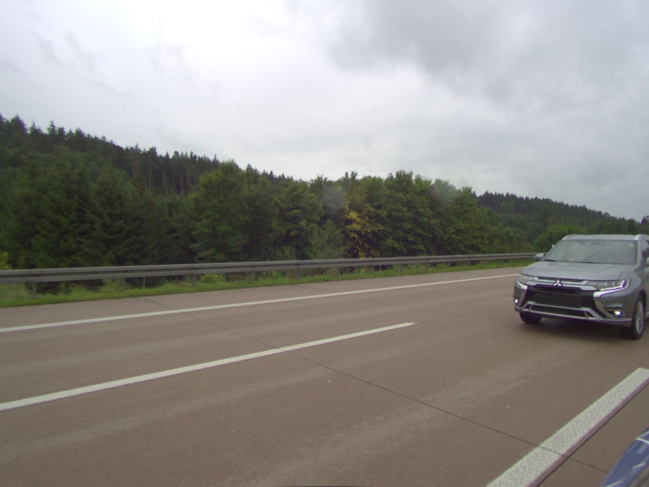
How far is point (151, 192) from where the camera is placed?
198ft

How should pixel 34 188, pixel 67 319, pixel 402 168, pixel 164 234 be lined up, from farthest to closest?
pixel 402 168 > pixel 164 234 > pixel 34 188 > pixel 67 319

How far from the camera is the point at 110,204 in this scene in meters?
41.8

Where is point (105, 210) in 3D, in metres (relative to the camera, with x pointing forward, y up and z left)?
(39.06, 3.03, 21.17)

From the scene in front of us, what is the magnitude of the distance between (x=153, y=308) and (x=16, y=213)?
40.4 m

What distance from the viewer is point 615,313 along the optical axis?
6103 millimetres

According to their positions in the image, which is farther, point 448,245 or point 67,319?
point 448,245

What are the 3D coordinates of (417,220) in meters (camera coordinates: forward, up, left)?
(68.93, 3.86, -15.93)

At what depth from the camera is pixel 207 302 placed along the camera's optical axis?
31.2 feet

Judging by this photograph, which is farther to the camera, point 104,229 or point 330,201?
point 330,201

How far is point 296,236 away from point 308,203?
4020mm

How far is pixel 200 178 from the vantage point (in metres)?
43.5

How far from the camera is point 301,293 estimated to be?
11320mm

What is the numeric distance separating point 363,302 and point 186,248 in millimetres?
46799

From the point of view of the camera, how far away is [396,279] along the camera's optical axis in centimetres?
1568

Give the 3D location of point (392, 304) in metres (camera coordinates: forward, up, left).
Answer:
(9.47, -1.37, -1.59)

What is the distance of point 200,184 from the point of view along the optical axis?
4339 cm

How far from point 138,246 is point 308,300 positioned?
37.3 meters

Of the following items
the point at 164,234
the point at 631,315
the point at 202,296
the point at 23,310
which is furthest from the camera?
the point at 164,234

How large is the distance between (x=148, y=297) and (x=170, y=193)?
56469 mm

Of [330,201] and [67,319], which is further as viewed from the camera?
[330,201]

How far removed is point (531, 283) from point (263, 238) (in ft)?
137

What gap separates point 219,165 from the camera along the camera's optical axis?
4297 cm
